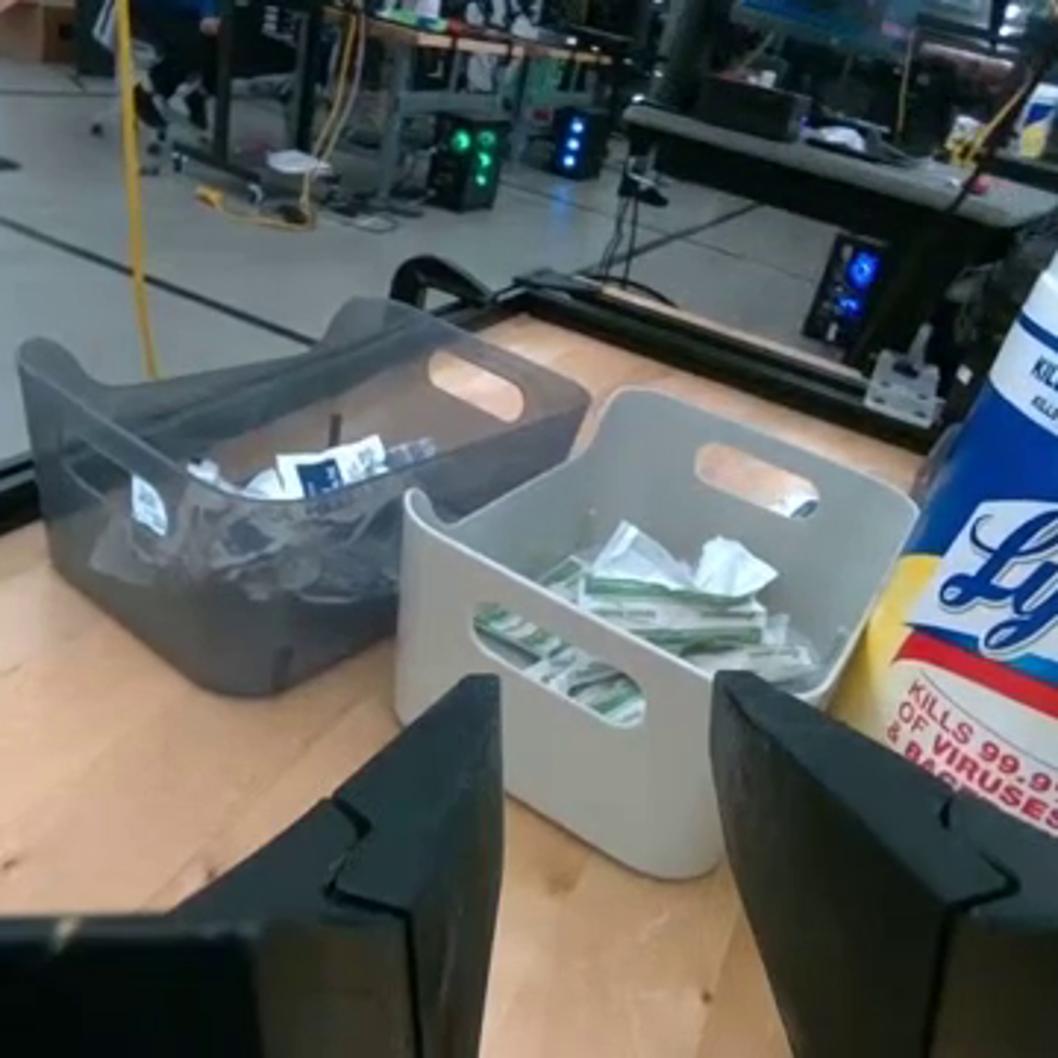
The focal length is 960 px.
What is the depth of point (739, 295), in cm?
373.8
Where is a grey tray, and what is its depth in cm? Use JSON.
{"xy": [257, 501], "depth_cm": 27.7}
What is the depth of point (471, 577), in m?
0.277
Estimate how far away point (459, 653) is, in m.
0.290
